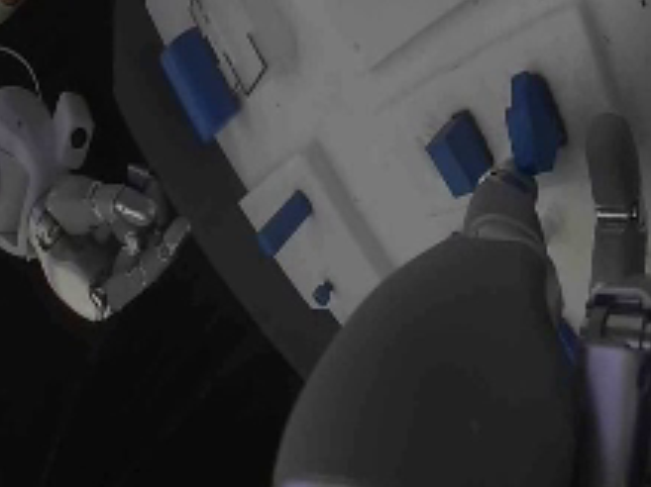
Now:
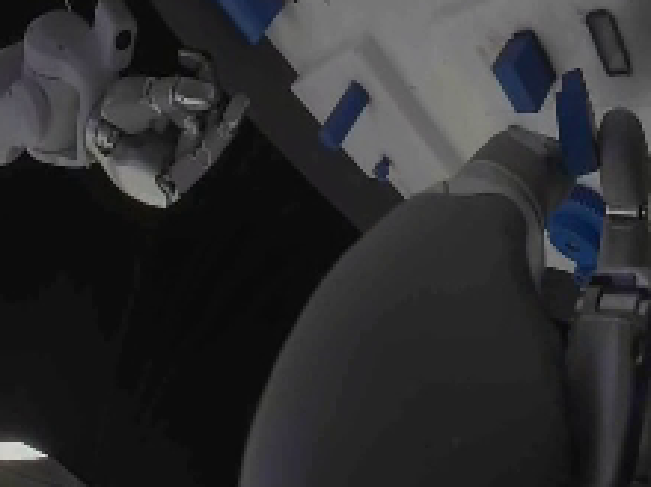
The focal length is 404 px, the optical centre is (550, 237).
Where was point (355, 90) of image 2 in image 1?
[298, 199]
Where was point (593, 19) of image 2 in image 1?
[527, 83]
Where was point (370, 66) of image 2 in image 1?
[314, 172]
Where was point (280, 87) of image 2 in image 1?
[228, 205]
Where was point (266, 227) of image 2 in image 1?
[211, 370]
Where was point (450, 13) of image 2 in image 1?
[391, 103]
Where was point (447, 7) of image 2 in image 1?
[389, 99]
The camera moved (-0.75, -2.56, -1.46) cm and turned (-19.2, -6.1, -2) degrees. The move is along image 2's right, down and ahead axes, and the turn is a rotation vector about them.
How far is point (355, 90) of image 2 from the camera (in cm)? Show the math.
Same point in image 1: (298, 199)
Lens distortion: too large to triangulate
Depth ~ 23.9 cm
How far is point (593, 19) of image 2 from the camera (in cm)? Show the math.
Same point in image 1: (527, 83)
Lens distortion: too large to triangulate
Depth ~ 13.1 cm
